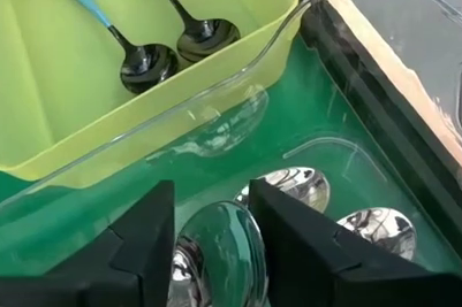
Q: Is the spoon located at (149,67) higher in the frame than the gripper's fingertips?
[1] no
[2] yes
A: 2
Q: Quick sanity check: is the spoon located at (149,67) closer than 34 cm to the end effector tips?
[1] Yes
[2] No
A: 1
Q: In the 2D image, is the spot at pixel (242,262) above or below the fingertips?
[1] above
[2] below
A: 2
